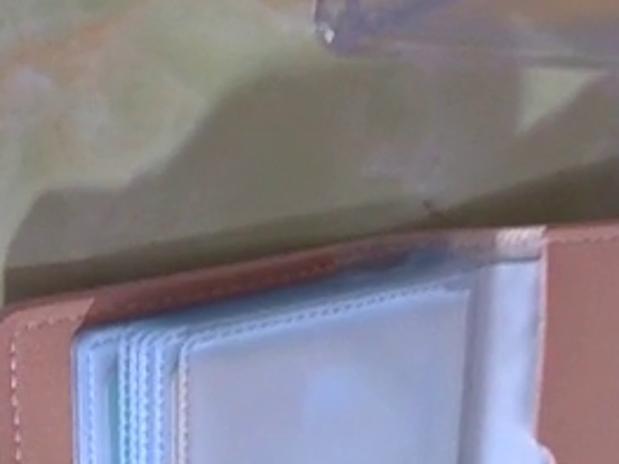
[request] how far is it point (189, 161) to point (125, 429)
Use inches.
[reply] Estimated: 1.6 inches.
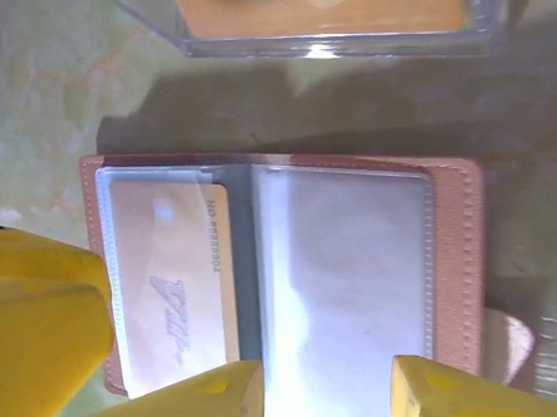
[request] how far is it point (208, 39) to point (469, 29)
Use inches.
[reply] Estimated: 3.3 inches.
